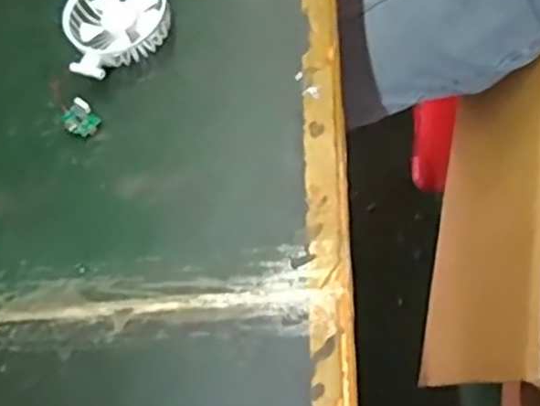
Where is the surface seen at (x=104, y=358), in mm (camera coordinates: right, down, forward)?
(-115, 107, 532)

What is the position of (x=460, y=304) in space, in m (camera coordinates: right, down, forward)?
(0.232, 0.121, 0.863)

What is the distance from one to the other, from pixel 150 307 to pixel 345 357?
148 millimetres

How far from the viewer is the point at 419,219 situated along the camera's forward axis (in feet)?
4.085

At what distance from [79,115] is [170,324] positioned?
19.5 centimetres

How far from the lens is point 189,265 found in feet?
1.800

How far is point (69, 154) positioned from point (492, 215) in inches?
20.65

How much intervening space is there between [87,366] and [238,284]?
118 millimetres

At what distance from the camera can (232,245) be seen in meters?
0.552

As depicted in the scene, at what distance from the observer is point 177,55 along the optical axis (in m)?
0.630

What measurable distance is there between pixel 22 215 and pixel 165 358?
17.6 cm

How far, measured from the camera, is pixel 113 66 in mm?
617

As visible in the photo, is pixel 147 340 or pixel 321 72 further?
pixel 321 72

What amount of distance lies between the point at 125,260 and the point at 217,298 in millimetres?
80

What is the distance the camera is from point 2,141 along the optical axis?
2.044 feet

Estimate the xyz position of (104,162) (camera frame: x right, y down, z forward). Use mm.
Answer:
(-135, -35, 597)

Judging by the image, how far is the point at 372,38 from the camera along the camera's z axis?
0.769m

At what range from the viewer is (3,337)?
1.811 ft

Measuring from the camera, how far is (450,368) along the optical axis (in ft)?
2.686
